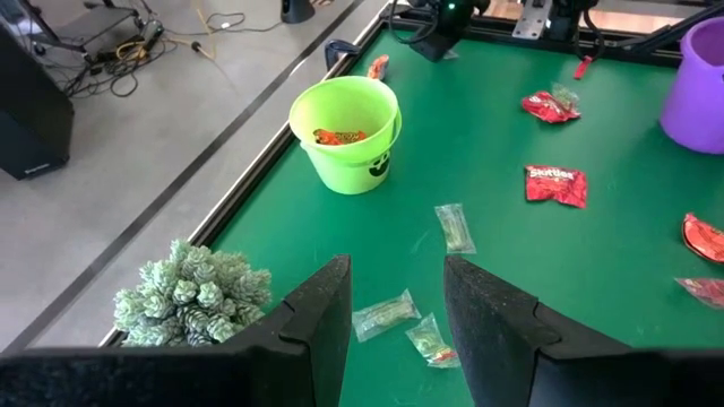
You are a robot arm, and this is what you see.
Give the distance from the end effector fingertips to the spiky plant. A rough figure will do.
27 cm from the fingertips.
